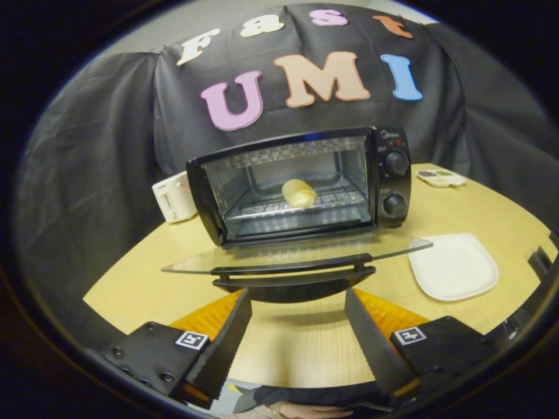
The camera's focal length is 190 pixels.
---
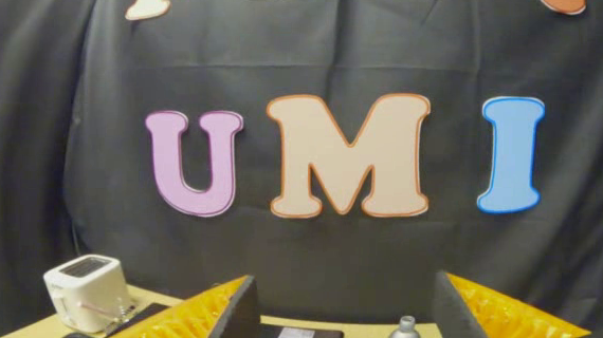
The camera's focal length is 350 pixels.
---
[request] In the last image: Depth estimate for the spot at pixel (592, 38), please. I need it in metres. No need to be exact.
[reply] 0.56 meters
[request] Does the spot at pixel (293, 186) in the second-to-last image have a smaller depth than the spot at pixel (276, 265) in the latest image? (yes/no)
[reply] Yes
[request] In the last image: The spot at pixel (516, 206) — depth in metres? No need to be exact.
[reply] 0.67 meters
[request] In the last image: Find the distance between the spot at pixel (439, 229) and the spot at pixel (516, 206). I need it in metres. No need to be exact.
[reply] 0.19 meters
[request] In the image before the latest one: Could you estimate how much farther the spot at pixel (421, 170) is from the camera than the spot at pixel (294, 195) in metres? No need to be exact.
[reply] 0.23 meters
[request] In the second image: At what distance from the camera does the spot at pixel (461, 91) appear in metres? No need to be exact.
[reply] 0.67 meters
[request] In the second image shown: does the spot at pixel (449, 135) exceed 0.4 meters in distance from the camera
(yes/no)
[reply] Yes
